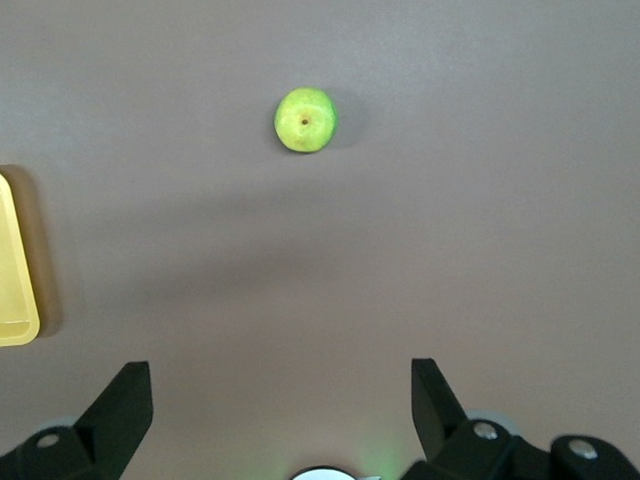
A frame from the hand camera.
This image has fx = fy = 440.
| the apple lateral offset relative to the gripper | right: 1 centimeter |
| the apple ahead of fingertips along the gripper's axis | 40 centimeters |
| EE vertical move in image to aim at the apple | up |
